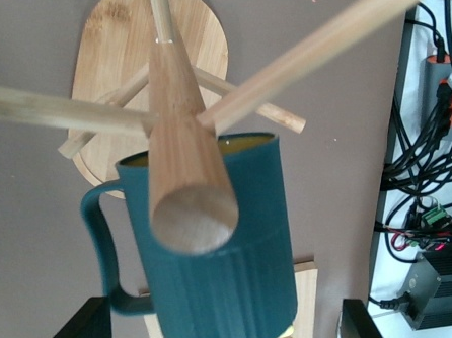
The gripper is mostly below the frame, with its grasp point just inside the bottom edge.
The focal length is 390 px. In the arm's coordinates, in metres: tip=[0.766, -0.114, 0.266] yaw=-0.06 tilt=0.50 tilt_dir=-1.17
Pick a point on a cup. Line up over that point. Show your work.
Cup: pixel (227, 296)
Where the gripper would land: (221, 304)
Offset right in the picture ≈ 0.003 m
Offset up in the picture ≈ 0.003 m
Picture right, in the arm's axes = (cos(yaw), sin(yaw)) = (cos(-0.06), sin(-0.06)) = (0.998, -0.060)
Picture up, in the arm's axes = (-sin(yaw), cos(yaw)) = (0.060, 0.998)
Move = offset right × picture right + offset up × picture up = 0.003 × (0.998, -0.060) + 0.003 × (0.060, 0.998) = (0.003, 0.003) m
Goal = tip + move = (0.766, -0.114) + (0.003, 0.003) = (0.769, -0.111) m
Length of the move = √(0.003² + 0.003²) = 0.004 m
Lined up to begin with (within 0.02 m)? 0.004 < 0.02, so yes
